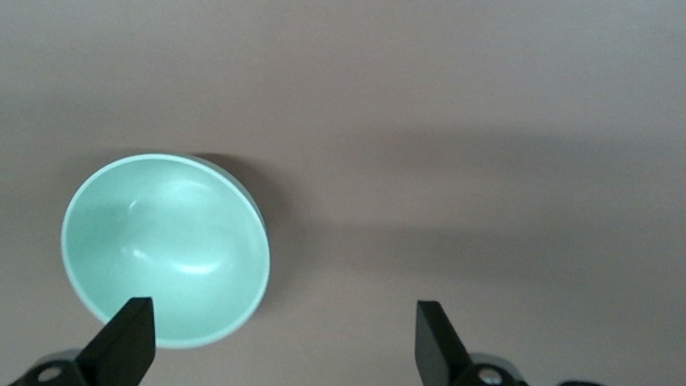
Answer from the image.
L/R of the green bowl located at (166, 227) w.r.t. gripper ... left
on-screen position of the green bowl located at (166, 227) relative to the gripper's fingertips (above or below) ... above
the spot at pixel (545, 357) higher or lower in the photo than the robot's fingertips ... lower
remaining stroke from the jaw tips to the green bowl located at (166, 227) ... 7 in
